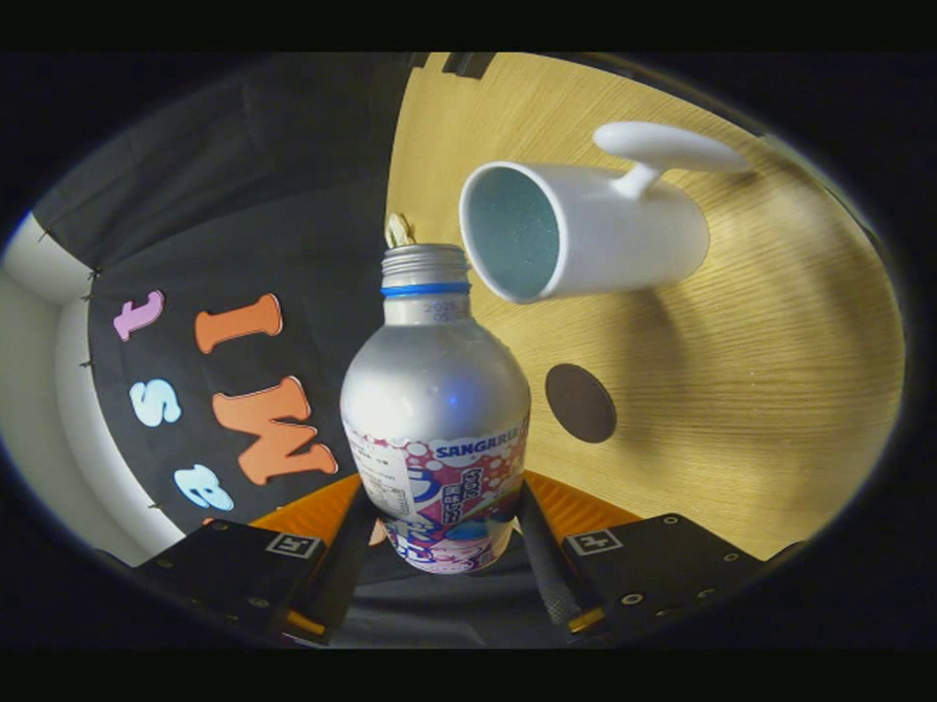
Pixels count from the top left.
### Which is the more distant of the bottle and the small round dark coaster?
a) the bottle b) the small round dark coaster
b

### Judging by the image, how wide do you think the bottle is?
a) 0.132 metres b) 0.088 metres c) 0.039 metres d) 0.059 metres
d

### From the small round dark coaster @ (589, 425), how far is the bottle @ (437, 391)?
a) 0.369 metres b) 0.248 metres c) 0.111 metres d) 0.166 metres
d

